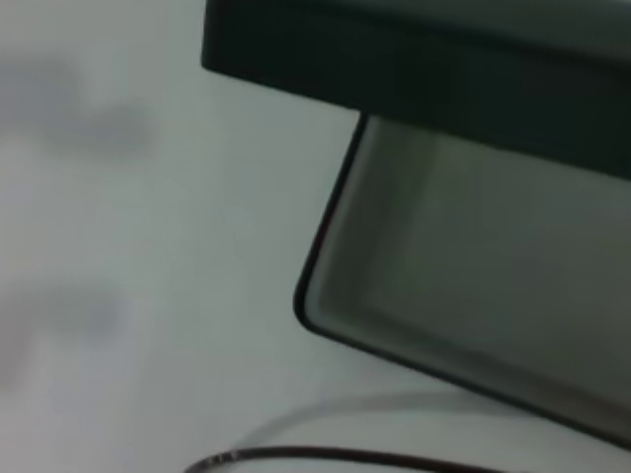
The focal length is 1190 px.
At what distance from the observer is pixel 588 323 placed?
0.708 feet

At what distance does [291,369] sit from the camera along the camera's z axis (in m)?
0.237

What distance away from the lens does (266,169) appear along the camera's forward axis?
0.248 metres

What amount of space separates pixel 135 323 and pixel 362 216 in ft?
0.178

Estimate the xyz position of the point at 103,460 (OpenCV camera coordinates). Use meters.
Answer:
(-0.043, 0.046, 0.252)

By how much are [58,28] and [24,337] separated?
0.071 m

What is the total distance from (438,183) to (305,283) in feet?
0.110

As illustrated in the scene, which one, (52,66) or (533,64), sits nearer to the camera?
(533,64)

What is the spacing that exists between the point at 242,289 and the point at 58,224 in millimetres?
50

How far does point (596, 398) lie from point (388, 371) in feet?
0.132

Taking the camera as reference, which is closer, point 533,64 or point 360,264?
point 533,64

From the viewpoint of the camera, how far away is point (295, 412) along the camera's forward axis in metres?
0.235

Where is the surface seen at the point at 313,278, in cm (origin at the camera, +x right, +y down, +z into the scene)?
(0.0, 0.8, 24.1)

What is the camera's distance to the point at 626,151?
15.2 centimetres

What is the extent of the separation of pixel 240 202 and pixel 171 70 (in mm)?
36

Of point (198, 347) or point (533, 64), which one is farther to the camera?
point (198, 347)

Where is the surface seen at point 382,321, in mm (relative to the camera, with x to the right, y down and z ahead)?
(13, 17, 234)

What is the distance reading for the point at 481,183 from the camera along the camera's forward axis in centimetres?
23.0

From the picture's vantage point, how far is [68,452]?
0.257m

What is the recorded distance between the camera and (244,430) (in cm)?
23.9

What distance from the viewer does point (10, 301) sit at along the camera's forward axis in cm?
27.1
